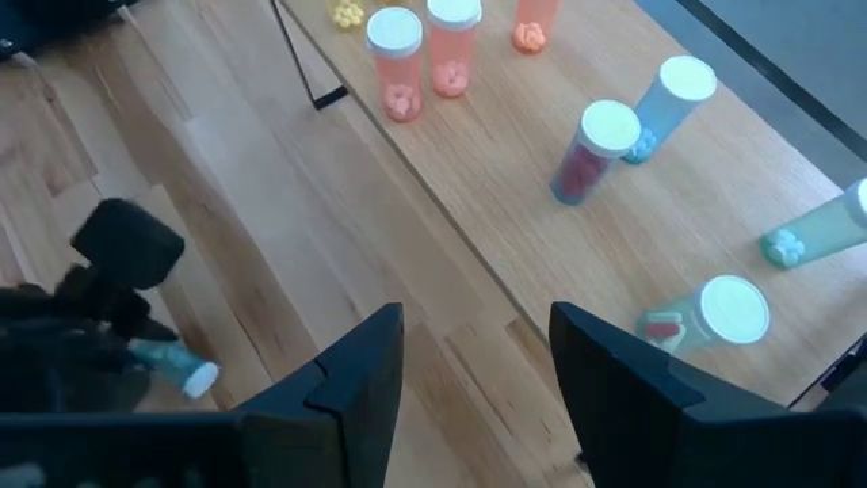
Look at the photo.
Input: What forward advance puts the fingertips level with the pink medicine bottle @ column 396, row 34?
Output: Roughly 0.134 metres.
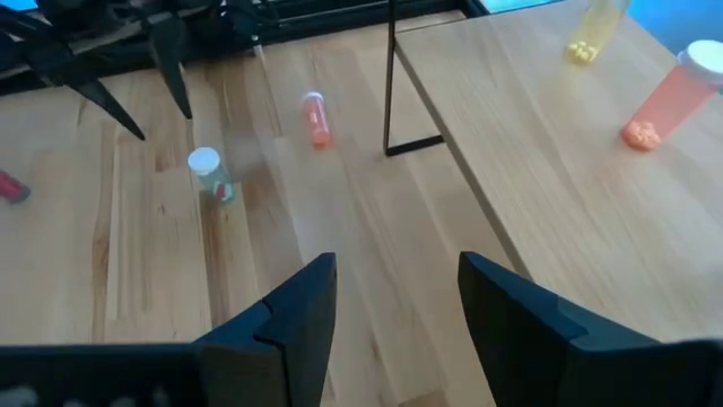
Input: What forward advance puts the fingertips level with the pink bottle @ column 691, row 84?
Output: Roughly 0.100 metres.
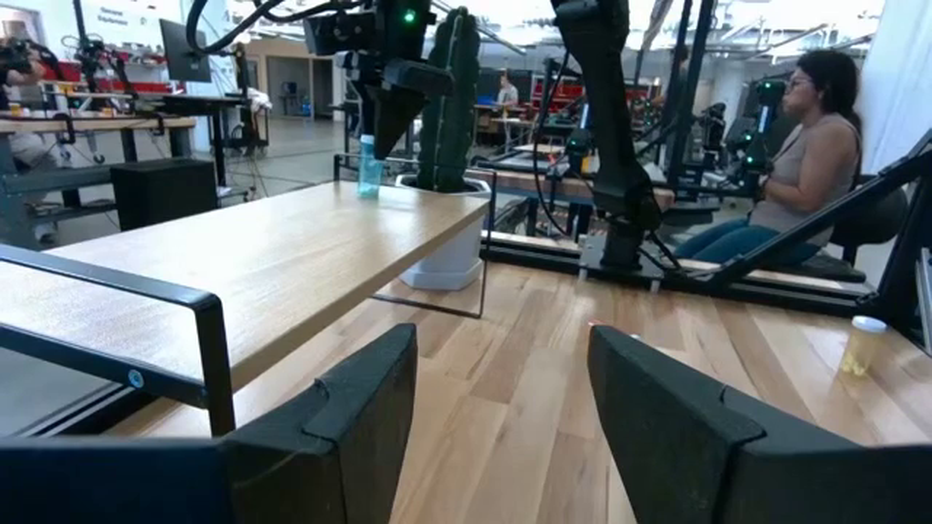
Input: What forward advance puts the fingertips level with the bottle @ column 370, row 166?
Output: Roughly 0.399 metres.
